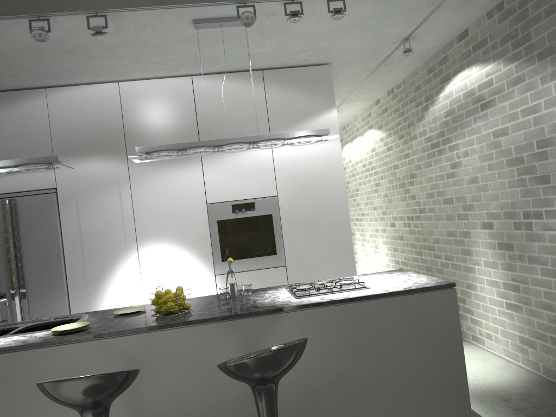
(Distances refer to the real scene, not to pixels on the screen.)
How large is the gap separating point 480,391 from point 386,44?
3.11m

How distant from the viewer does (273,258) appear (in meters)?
4.74

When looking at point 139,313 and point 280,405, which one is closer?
point 280,405

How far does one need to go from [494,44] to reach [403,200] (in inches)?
105

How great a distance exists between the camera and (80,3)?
10.3ft

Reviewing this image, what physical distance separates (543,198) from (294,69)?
2.57 meters

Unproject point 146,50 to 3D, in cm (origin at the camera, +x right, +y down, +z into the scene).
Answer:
(-108, -130, 397)

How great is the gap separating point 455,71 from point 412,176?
1.60 meters

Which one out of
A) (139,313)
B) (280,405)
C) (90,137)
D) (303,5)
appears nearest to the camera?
(280,405)

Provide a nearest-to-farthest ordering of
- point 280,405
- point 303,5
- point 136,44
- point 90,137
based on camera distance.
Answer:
point 280,405, point 303,5, point 136,44, point 90,137

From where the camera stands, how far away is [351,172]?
859cm

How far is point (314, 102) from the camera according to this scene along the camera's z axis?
15.9 feet

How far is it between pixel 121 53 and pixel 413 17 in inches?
94.8

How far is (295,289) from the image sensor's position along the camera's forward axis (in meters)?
3.39

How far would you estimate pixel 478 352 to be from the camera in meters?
4.61

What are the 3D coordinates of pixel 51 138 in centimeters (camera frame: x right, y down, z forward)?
(-213, -66, 454)

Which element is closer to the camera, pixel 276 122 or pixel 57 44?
pixel 57 44

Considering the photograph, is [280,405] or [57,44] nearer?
[280,405]

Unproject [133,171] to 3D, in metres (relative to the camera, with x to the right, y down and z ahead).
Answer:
(-1.38, -0.35, 4.62)

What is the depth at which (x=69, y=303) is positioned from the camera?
4.55 m

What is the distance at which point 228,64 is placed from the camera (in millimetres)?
4567

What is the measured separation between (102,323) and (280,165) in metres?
2.39

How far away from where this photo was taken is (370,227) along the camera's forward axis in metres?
7.87
